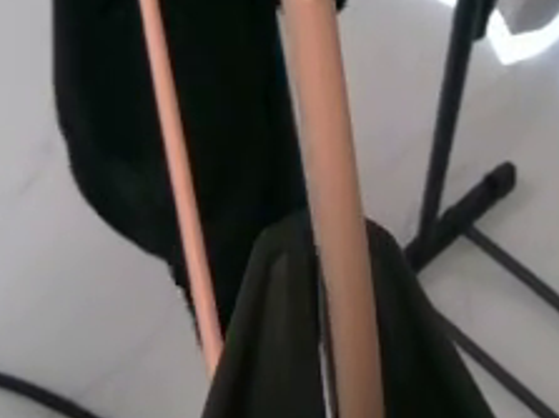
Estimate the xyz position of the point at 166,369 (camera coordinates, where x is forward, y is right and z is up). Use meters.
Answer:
(1.134, -0.162, -0.228)

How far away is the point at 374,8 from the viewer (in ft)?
4.72

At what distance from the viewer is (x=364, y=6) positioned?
144.6cm

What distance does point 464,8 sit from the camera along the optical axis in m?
0.80

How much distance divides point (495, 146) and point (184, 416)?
24.98 inches

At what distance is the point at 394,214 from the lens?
4.059 feet

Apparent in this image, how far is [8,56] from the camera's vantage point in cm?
142.0

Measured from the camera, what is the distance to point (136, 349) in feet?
3.77

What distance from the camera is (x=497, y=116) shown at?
1313 millimetres

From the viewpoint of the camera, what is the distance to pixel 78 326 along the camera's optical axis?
1.17 m

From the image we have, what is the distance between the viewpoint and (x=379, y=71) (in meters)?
1.37

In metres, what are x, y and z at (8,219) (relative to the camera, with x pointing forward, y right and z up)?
(1.264, -0.430, -0.016)

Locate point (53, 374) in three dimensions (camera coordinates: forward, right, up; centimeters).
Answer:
(114.3, -32.6, -23.8)
